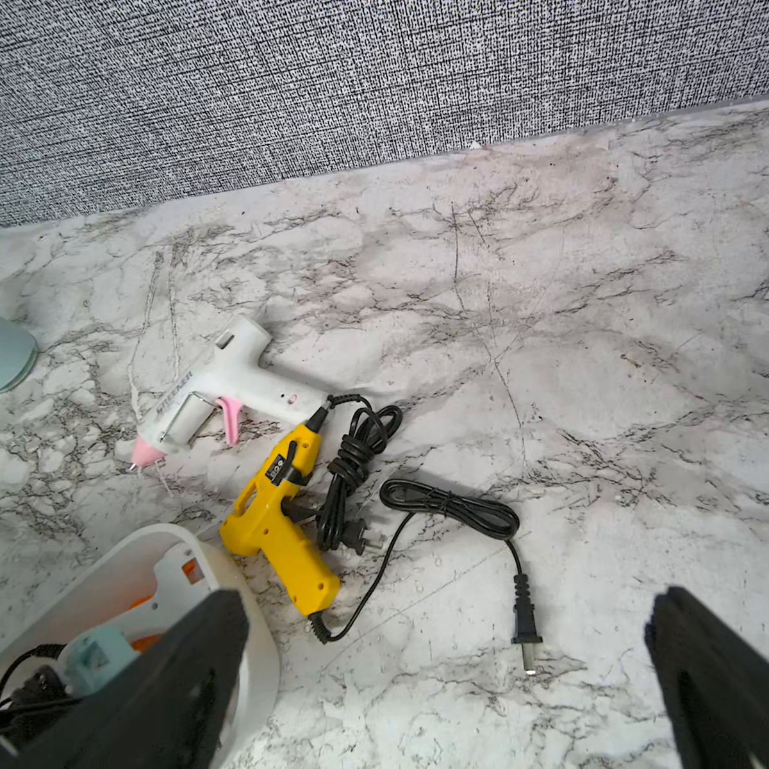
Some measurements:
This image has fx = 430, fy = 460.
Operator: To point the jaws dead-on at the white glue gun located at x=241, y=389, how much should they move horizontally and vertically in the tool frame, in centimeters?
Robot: It's 19.5 cm to the left and 10.4 cm down in the gripper's frame.
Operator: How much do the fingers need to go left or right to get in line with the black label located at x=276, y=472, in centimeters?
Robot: Maybe 14.5 cm to the left.
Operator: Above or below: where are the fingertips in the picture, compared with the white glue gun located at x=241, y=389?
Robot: The fingertips appear below the white glue gun located at x=241, y=389 in the picture.
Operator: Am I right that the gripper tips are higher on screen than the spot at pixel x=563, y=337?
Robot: No.
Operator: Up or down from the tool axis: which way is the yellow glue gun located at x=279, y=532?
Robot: You'd move down.
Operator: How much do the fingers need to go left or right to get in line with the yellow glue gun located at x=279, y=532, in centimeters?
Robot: Maybe 13.6 cm to the left.
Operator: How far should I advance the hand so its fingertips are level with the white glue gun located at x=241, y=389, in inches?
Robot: 11.4 in forward.
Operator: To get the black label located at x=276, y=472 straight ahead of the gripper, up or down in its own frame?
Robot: In the tool frame, pointing straight at the black label located at x=276, y=472 requires the gripper to move down.
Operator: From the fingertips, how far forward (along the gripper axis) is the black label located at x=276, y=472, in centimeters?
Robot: 22.3 cm more.
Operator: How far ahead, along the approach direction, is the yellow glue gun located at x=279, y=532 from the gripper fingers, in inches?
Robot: 7.5 in from the fingertips.
